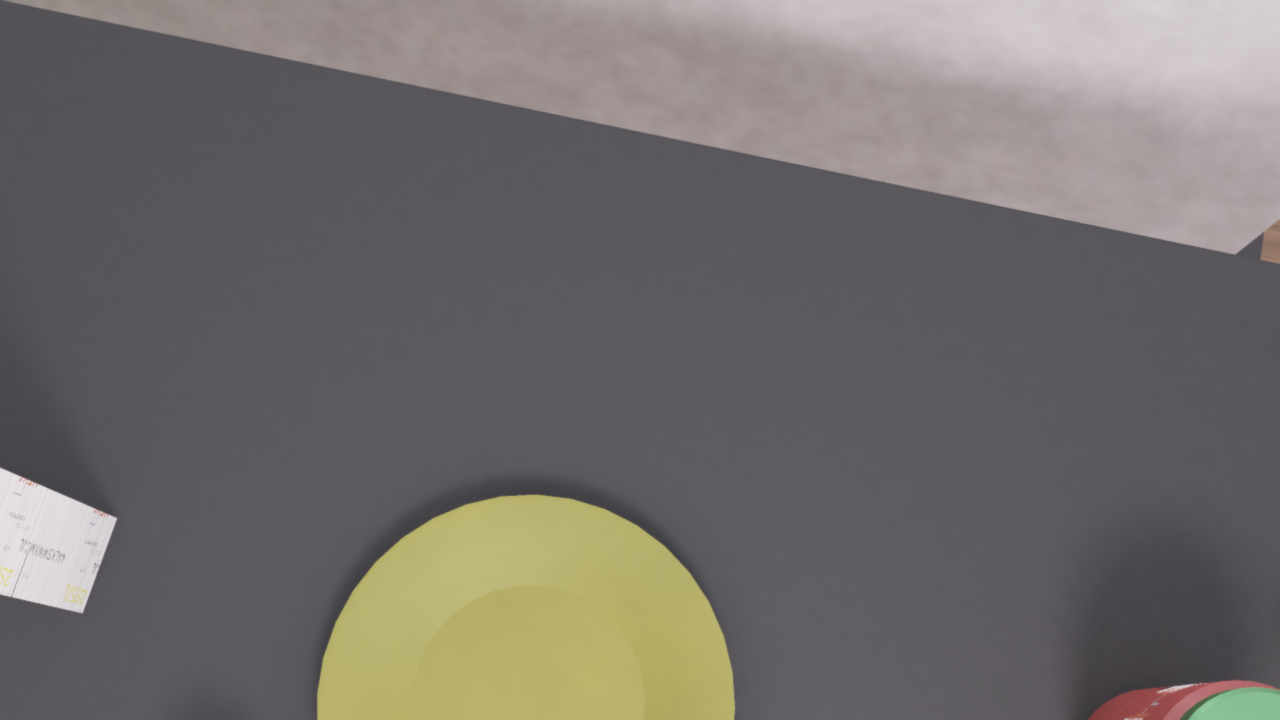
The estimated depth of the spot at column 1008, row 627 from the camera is 0.771 metres.
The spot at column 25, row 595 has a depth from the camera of 0.694 metres.
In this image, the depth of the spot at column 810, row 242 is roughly 0.819 metres.
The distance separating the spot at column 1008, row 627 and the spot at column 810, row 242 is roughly 0.224 metres.
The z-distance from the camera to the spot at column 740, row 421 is 0.795 metres.
